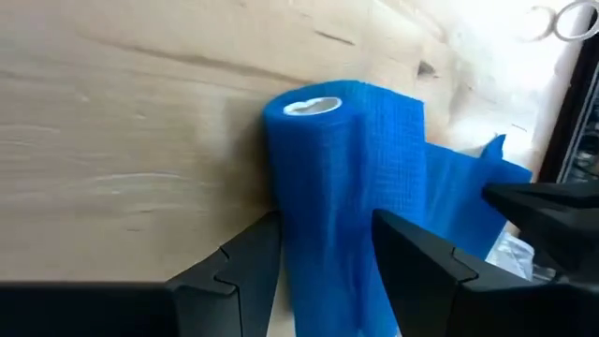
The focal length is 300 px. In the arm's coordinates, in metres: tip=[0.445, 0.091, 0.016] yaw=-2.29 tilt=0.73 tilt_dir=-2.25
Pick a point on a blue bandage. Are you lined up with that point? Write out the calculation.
Blue bandage: at (346, 178)
Where the gripper would land if it went straight down: (329, 223)
Error right in the image ≈ 0.007 m
Error up in the image ≈ 0.016 m
Image right, in the arm's axes = (cos(yaw), sin(yaw)) = (cos(-2.29), sin(-2.29)) = (-0.659, -0.752)
Image up, in the arm's axes = (-sin(yaw), cos(yaw)) = (0.752, -0.659)
Move = error right × image right + error up × image up = 0.007 × (-0.659, -0.752) + 0.016 × (0.752, -0.659) = (0.007, -0.016) m
New position = tip + move = (0.445, 0.091) + (0.007, -0.016) = (0.452, 0.075) m
Length of the move = √(0.007² + (-0.016)²) = 0.017 m
Lined up (within 0.02 m)? 0.017 < 0.02, so yes
